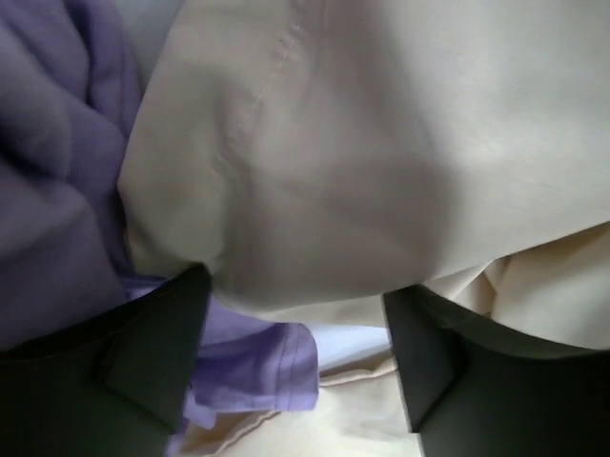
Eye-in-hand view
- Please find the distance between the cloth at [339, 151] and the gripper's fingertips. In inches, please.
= 2.5
